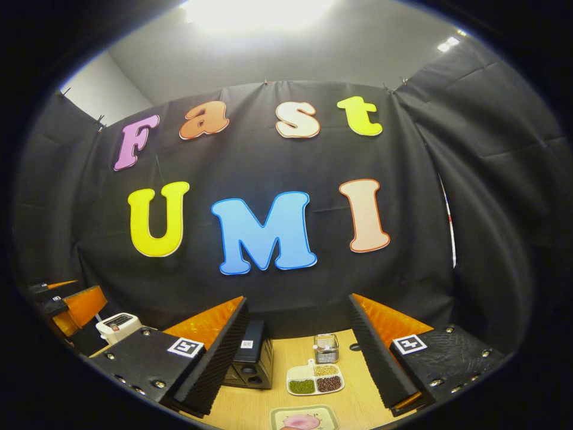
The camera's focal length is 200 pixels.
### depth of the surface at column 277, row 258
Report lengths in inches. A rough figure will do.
24 inches

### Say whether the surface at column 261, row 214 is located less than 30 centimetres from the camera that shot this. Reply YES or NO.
NO

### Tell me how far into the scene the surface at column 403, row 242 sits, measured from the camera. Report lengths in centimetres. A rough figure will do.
63 centimetres

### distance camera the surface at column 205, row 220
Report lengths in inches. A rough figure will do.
24 inches

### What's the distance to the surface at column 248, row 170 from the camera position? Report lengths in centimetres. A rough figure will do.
63 centimetres

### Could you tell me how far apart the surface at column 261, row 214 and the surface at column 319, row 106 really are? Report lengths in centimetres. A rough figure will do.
56 centimetres

